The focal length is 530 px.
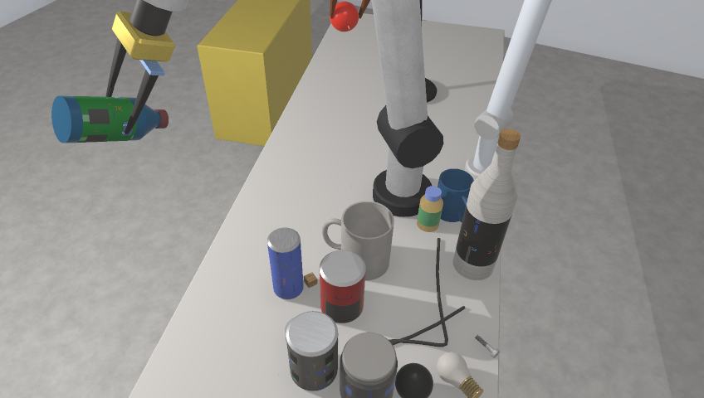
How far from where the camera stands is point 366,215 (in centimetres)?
96.6

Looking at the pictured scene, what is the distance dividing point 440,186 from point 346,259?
282mm

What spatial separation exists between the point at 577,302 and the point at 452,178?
1.29 meters

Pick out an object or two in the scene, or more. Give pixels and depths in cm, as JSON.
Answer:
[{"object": "can", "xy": [286, 263], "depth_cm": 85.0}, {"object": "bottle", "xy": [488, 212], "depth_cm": 84.4}, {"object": "bulb", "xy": [457, 374], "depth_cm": 78.8}]

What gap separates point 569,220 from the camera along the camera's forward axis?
7.866ft

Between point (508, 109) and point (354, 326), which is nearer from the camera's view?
point (354, 326)

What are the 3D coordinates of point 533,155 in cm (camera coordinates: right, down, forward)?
(93.4, -22.4, 272.8)

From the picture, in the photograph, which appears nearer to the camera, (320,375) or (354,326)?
(320,375)

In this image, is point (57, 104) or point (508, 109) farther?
point (508, 109)

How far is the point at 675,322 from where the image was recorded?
201.8 centimetres

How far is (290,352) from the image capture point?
2.471 feet

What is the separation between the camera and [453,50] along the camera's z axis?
1579mm

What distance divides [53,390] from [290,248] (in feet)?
4.64

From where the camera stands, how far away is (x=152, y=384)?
80.6 centimetres

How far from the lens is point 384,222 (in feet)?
3.13

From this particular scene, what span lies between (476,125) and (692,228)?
6.094ft

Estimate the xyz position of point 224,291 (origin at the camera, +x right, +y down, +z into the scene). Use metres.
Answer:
(-0.224, 0.163, 0.932)

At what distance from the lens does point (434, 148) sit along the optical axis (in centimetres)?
97.5
